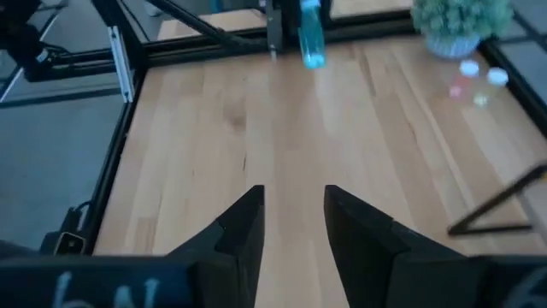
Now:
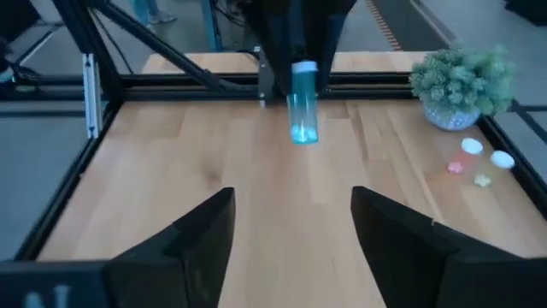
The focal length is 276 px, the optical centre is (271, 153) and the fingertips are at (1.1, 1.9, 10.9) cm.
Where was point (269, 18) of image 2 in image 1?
out of view
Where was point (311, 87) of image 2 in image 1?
[317, 20]
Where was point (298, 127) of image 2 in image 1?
[309, 55]
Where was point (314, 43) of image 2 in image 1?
out of view
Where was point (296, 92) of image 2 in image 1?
[305, 25]
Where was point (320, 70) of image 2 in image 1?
[324, 5]
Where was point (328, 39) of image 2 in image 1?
out of view
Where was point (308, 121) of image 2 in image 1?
[317, 49]
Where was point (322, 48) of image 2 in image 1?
out of view
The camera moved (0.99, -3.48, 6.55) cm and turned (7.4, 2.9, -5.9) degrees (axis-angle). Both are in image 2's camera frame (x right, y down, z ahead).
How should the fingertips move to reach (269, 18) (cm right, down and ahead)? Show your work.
Same point in image 1: out of view, so can't triangulate
Estimated depth ≈ 17.7 cm
Right of the camera = (x − centre x) × depth / focal length = (269 − 271) × 17.7 / 276 = -0.1 cm
Down from the camera = (y − centre y) × depth / focal length = (18 − 153) × 17.7 / 276 = -8.7 cm
From the fingertips = (right, down, depth) − fingertips = (-0.1, -8.7, 17.7) − (1.1, 1.9, 10.9) = (-1.2, -10.6, 6.8) cm
Between the fingers? no
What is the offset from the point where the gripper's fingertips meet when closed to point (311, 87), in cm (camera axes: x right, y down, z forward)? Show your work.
Same point in image 1: (317, 20)
Lens distortion: small
With the camera's turn undone = (317, 20) rotated by (-7.4, -2.9, 5.9) degrees = (312, 67)
Shift in y = 67 − 87 = -20 px
Pixels from centre = 67 − 153 = -86 px
Depth = (focal length × move down − pixels from centre × move ahead) / shift = (276 × (-3.48) − (-86) × 6.55) / (-20) = (-960.48 − (-563.3)) / (-20) = -397.18 / (-20) = 19.9 cm
Right of the camera = (x − centre x) × depth / focal length = (311 − 271) × 19.9 / 276 = 2.9 cm
Down from the camera = (y − centre y) × depth / focal length = (87 − 153) × 19.9 / 276 = -4.8 cm
From the fingertips = (right, down, depth) − fingertips = (2.9, -4.8, 19.9) − (1.1, 1.9, 10.9) = (1.8, -6.7, 9.0) cm
Between the fingers? no
